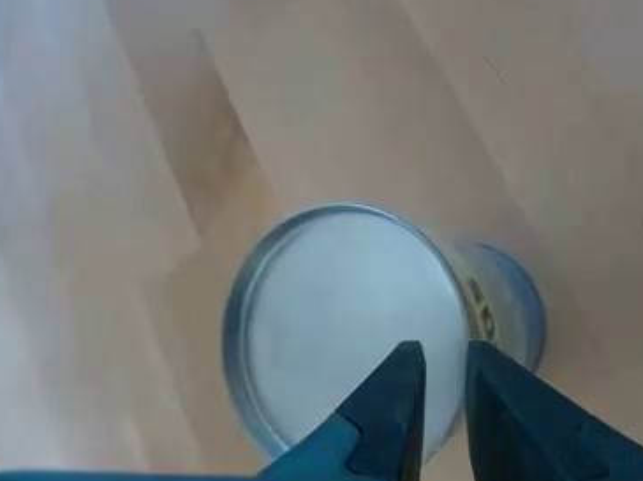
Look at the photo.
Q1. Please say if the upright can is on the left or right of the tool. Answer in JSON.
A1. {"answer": "left"}

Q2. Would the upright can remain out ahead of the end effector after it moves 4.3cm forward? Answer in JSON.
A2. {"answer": false}

